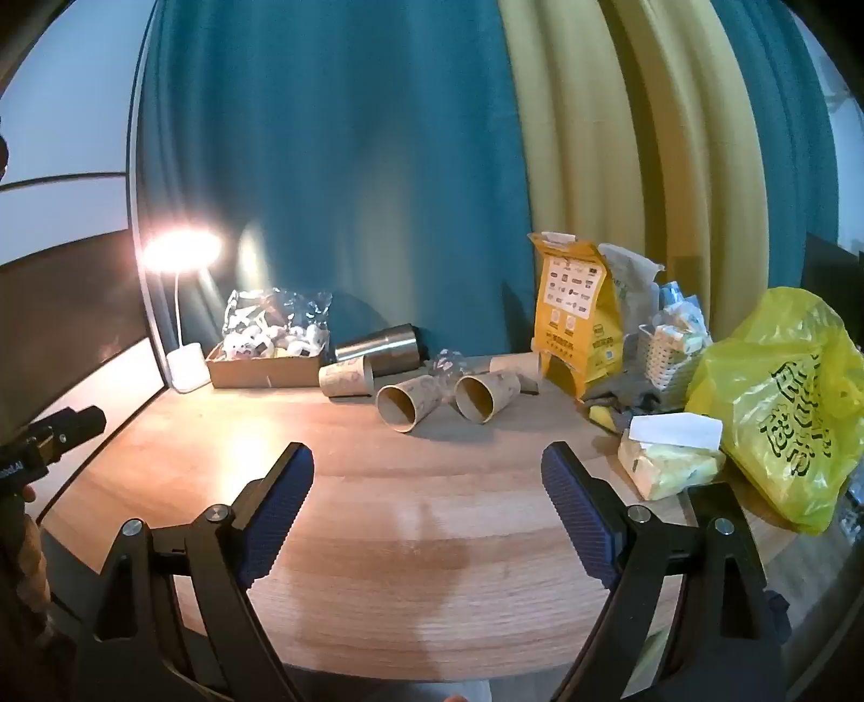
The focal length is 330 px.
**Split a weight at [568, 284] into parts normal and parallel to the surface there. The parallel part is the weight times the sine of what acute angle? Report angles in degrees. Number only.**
76

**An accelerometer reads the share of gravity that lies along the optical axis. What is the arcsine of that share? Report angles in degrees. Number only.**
23

